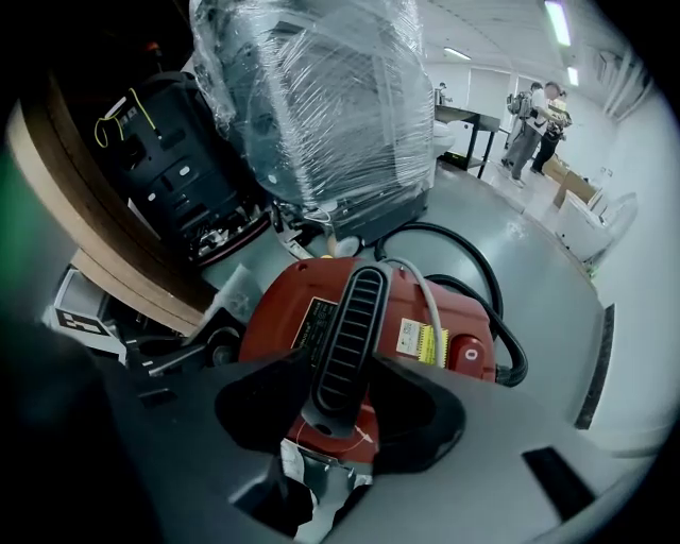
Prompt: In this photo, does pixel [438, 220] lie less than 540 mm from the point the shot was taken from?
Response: No.

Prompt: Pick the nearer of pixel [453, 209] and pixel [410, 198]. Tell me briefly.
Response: Pixel [410, 198], by the look of it.

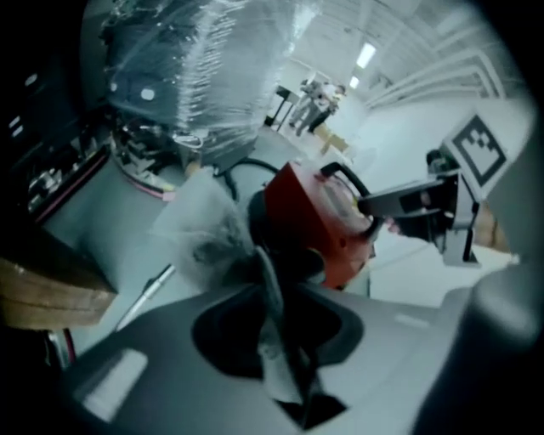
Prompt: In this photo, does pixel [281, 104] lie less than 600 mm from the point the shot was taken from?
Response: No.

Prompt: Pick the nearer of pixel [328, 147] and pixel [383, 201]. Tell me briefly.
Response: Pixel [383, 201], by the look of it.

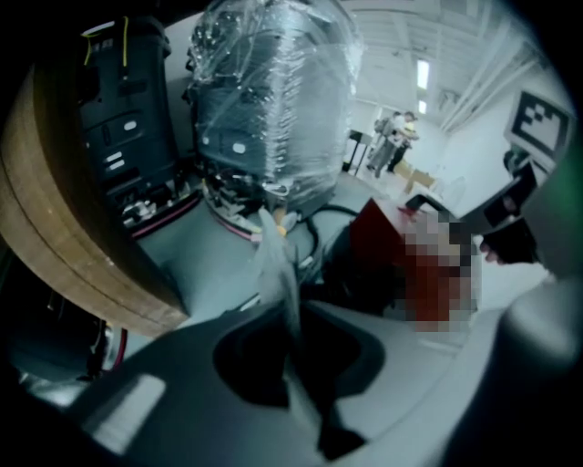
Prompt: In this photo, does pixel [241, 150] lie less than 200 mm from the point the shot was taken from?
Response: No.

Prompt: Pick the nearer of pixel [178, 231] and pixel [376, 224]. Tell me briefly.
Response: Pixel [376, 224], by the look of it.

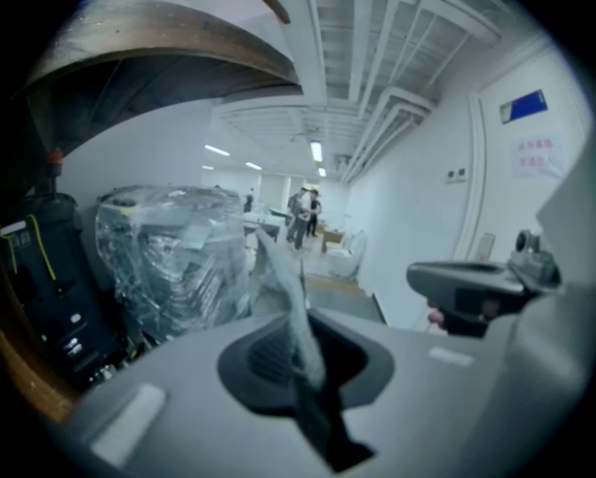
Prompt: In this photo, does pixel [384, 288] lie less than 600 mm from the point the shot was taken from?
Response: No.

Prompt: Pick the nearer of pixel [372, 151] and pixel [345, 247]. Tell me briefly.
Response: Pixel [372, 151], by the look of it.

